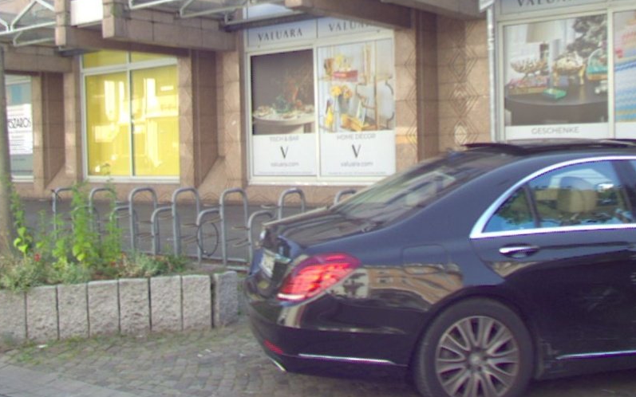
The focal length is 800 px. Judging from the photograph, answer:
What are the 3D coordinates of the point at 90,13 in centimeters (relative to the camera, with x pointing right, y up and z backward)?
(-407, 324, -1390)

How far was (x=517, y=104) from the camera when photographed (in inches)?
515

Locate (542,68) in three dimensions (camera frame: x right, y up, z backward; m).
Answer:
(3.54, 2.03, -12.83)

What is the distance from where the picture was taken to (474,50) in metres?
13.2

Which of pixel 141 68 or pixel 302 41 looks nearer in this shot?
pixel 302 41

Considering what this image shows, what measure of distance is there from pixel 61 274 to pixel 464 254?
371 centimetres

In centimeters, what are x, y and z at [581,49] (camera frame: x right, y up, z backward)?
(404, 225, -1252)

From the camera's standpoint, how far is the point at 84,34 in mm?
14584

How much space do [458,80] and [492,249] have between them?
1006 centimetres

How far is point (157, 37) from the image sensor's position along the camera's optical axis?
564 inches

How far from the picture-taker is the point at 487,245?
4.48 metres

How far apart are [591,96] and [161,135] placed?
10.0m

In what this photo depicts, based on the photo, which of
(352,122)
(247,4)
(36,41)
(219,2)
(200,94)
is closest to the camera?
(247,4)

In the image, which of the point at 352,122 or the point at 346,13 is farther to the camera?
the point at 352,122

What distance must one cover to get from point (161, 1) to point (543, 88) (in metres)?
6.38

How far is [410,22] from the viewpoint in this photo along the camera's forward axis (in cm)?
1377

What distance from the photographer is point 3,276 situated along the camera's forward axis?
6.72m

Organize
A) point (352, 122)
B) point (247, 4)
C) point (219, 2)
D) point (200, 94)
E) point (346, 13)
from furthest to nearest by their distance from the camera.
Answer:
point (200, 94)
point (219, 2)
point (352, 122)
point (247, 4)
point (346, 13)

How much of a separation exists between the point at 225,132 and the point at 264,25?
2986 mm

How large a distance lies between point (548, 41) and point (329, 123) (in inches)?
169

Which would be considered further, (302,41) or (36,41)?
(36,41)

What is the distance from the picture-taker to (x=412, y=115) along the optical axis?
13916 millimetres

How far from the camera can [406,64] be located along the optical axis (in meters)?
13.9
